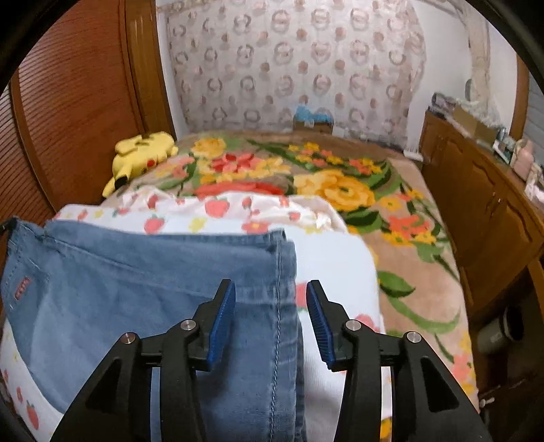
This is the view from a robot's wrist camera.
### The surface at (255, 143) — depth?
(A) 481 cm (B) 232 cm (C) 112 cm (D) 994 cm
C

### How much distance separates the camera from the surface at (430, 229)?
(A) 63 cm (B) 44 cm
A

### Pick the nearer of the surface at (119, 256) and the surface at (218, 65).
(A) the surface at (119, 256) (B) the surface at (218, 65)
A

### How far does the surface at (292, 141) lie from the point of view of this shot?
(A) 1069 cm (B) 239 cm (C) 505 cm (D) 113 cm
D

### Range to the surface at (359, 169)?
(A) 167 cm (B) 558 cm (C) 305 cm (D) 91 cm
D

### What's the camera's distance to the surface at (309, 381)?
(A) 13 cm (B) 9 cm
A

